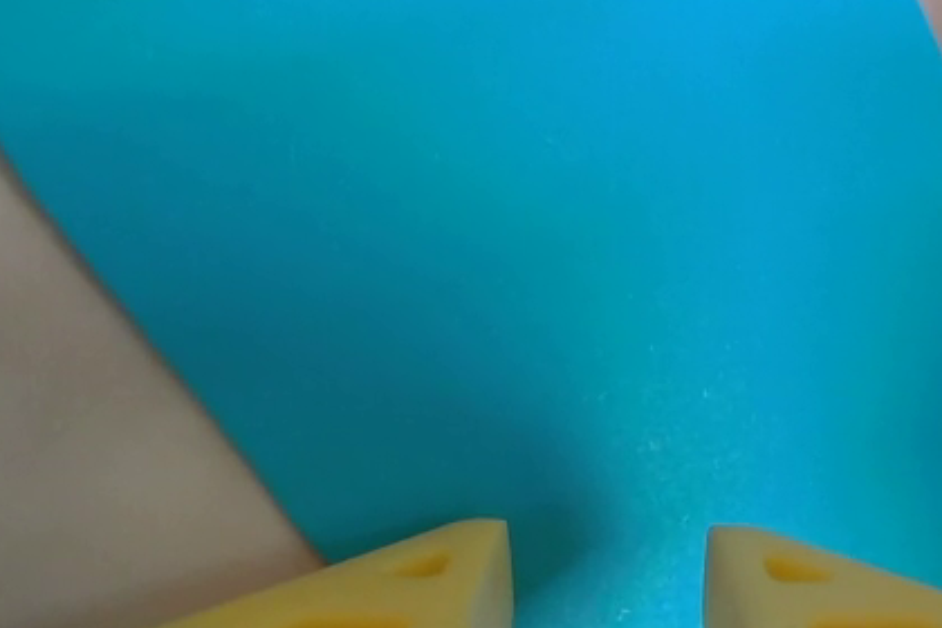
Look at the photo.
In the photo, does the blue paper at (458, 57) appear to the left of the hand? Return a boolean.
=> true
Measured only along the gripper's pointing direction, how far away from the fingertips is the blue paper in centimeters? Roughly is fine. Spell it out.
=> two centimetres
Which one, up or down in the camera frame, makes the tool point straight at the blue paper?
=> up
